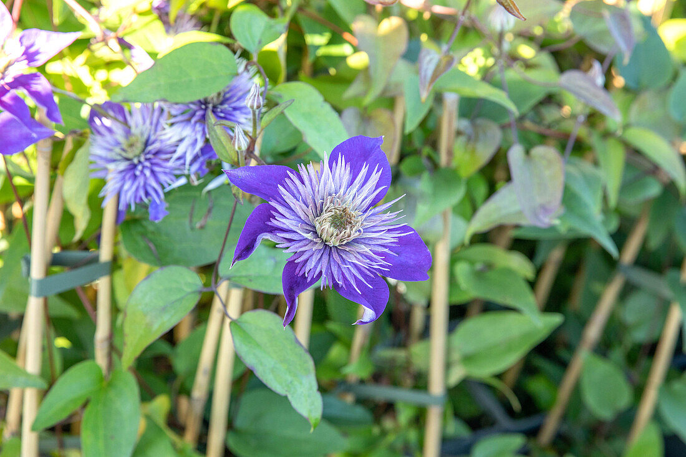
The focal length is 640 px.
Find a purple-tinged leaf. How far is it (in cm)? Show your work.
Location: (537, 182)
Opposite edges: (532, 149), (546, 226)
Size in the image = √((546 − 532)² + (226 − 149)²) = 78 px
True size ≈ 5.8 cm
Distance from the camera = focal length × true size / size in the image = 640 × 5.8 / 78 = 47.6 cm
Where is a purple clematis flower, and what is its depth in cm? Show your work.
Location: (333, 225)
Opposite edges: (232, 169), (426, 279)
Size in the image = √((426 − 232)² + (279 − 169)²) = 223 px
True size ≈ 11.3 cm
Distance from the camera = focal length × true size / size in the image = 640 × 11.3 / 223 = 32.4 cm
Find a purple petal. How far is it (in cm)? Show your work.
Location: (260, 179)
Opposite edges: (228, 178), (299, 178)
Size in the image = 299 − 228 = 71 px
True size ≈ 3.4 cm
Distance from the camera = focal length × true size / size in the image = 640 × 3.4 / 71 = 30.6 cm
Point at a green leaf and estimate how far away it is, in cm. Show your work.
Location: (185, 227)
Opposite edges: (125, 247), (251, 207)
Size in the image = √((251 − 125)² + (247 − 207)²) = 132 px
True size ≈ 9.2 cm
Distance from the camera = focal length × true size / size in the image = 640 × 9.2 / 132 = 44.6 cm
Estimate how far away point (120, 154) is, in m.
0.426
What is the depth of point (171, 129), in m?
0.402
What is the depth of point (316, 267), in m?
0.328
